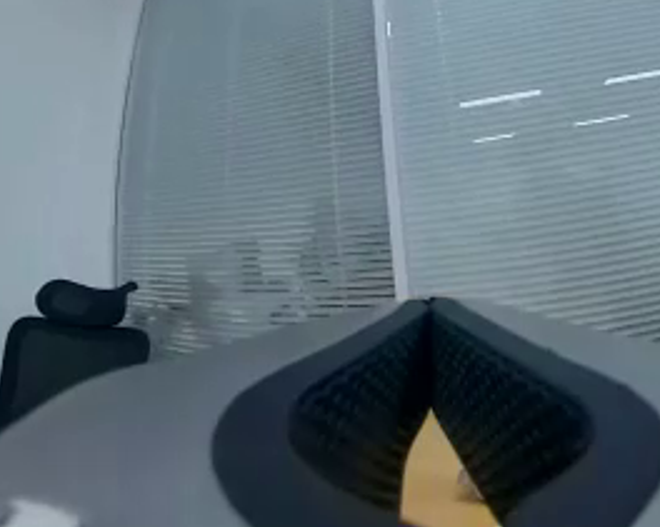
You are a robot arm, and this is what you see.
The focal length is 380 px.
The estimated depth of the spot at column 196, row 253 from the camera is 50.4 inches.
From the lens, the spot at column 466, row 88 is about 33.9 inches away.
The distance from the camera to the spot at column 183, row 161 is 50.9 inches.
